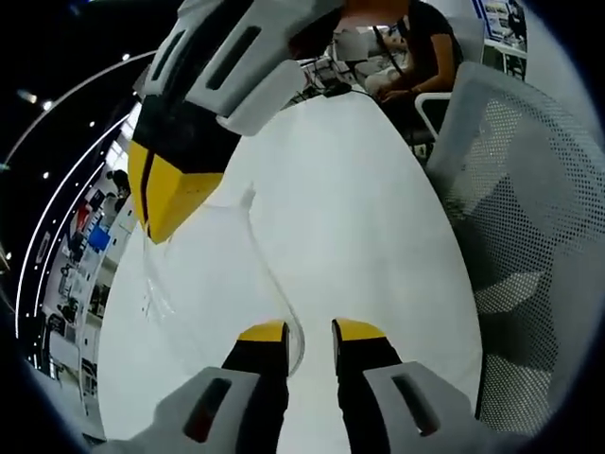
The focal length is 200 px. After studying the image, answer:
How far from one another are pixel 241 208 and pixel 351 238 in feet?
0.749

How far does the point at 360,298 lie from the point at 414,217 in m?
0.113

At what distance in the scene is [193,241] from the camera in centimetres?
38.1

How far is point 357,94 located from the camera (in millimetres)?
496

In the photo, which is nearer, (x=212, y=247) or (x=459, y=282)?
(x=459, y=282)

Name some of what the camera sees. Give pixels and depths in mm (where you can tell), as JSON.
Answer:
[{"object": "seated person", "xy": [425, 47]}, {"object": "white tabletop", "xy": [359, 218], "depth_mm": 244}, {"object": "mesh chair", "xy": [529, 218]}]

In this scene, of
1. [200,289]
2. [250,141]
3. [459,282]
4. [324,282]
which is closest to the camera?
[459,282]

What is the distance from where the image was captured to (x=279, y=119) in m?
0.598

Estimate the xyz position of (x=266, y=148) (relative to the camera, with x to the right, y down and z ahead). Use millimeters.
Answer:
(-110, -209, 488)

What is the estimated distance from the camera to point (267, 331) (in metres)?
0.090

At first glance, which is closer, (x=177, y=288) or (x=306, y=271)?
(x=306, y=271)

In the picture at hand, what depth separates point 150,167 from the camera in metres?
0.062

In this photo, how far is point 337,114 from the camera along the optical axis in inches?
17.55

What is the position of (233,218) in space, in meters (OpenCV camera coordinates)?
(-0.139, -0.017, 0.359)

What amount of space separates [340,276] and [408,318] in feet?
0.281

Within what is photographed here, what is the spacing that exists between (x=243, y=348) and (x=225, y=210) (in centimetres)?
35.9

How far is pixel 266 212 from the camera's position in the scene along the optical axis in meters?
0.327

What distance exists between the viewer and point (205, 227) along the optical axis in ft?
1.278
